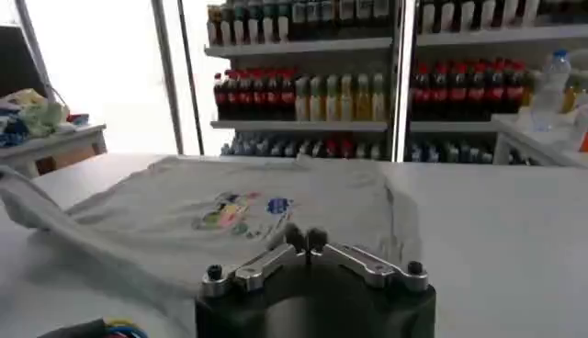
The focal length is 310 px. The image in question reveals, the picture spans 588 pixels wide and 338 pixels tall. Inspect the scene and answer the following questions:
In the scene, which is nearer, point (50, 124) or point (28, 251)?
point (28, 251)

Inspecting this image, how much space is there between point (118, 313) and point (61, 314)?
0.200 ft

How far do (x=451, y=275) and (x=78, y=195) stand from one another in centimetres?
67.1

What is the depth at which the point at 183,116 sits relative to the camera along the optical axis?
235.7 centimetres

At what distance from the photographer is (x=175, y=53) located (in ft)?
7.25

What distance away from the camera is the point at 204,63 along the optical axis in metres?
2.17

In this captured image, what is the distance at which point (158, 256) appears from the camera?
1.286ft

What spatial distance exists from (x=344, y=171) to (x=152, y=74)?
7.244ft

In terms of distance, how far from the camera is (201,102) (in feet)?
7.43

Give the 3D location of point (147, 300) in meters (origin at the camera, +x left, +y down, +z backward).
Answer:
(0.160, 0.134, -0.322)

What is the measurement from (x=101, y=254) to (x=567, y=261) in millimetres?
563

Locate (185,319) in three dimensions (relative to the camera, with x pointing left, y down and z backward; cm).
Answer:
(11.0, 14.2, -29.7)

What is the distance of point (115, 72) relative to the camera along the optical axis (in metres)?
2.41

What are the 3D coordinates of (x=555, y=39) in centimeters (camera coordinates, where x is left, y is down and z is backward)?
(-120.9, -63.1, -141.3)

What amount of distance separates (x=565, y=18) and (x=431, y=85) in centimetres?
52.9

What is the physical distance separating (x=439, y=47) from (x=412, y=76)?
0.47 m

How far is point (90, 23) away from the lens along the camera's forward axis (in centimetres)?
231.5

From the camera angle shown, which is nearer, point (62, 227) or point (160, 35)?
point (62, 227)

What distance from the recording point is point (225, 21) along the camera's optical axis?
1451 mm

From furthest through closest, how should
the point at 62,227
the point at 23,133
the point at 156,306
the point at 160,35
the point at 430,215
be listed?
the point at 160,35
the point at 23,133
the point at 430,215
the point at 62,227
the point at 156,306

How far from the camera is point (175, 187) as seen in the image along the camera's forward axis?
2.005 ft

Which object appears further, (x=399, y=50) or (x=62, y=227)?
(x=399, y=50)

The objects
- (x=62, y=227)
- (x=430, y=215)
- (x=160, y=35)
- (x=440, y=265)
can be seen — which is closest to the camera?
(x=440, y=265)
